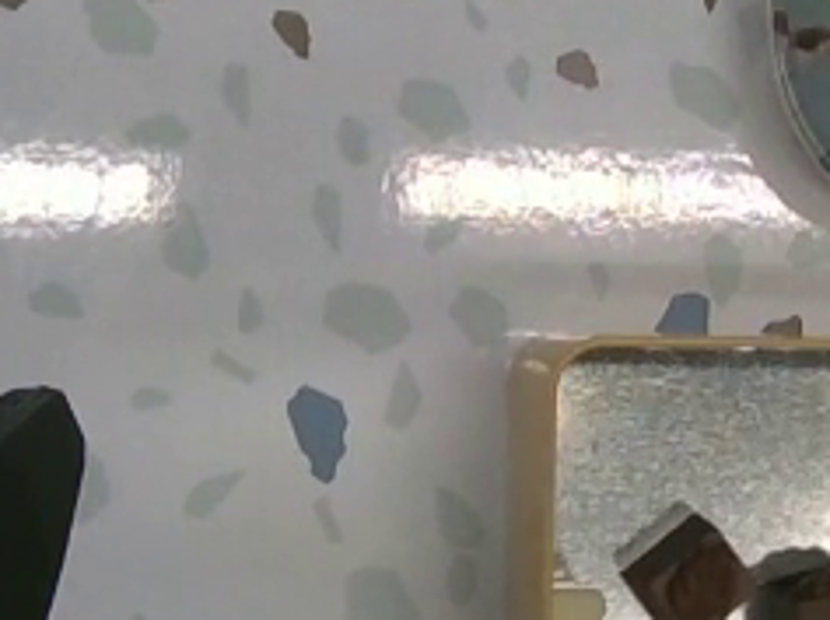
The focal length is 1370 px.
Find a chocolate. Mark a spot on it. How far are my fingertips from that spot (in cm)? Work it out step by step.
Where the fingertips would meet: pixel (465, 416), depth: about 14.8 cm
Chocolate: pixel (681, 572), depth: about 30.2 cm
Ahead = object depth - fingertip depth = 30.2 - 14.8 = 15.4 cm
Right of the fingertips: about 3.9 cm
Down from the fingertips: about 6.0 cm
Total distance = sqrt(ahead^2 + right^2 + down^2) = sqrt(15.4^2 + 3.9^2 + 6.0^2) = 17.0 cm
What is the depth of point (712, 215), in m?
0.329
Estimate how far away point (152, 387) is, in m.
0.303
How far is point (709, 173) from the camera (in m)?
0.330
